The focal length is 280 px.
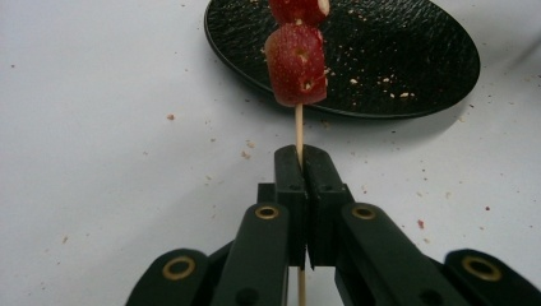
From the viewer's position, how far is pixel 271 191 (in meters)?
0.088

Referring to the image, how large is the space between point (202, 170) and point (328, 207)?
0.093 m

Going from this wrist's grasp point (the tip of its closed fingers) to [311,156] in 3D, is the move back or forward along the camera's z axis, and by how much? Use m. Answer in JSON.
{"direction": "back", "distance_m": 0.017}

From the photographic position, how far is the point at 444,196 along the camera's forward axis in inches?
6.03

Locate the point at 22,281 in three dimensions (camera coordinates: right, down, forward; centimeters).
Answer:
(-10.2, 5.3, 11.3)

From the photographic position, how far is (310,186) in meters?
0.085

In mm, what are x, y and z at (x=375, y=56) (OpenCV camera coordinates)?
(82, -75, 215)

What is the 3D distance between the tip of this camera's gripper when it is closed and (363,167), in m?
0.065

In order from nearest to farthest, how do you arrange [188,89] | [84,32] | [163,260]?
[163,260], [188,89], [84,32]

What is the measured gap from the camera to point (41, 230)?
0.126 m

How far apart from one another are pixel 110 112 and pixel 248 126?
0.282ft

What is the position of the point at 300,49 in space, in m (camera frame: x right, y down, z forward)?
(0.010, -0.034, 0.091)

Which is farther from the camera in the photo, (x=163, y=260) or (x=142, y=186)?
(x=142, y=186)

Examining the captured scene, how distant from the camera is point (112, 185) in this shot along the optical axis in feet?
0.465

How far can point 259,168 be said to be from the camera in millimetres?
155

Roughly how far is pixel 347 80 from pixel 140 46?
15.9cm

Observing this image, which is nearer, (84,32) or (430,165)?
(430,165)

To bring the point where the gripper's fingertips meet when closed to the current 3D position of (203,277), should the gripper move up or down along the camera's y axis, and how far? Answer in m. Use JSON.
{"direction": "down", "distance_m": 0.017}

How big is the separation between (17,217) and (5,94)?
94 mm

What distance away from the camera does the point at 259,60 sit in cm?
19.0

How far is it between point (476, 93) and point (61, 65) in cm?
30.7

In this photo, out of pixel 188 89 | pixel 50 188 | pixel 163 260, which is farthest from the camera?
pixel 188 89

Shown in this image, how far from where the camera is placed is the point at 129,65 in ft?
0.653

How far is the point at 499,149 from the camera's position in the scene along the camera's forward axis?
17.8 cm

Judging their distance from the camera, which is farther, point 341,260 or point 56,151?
point 56,151

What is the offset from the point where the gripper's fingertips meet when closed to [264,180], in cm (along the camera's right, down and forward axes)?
(-1.3, 0.7, 3.7)
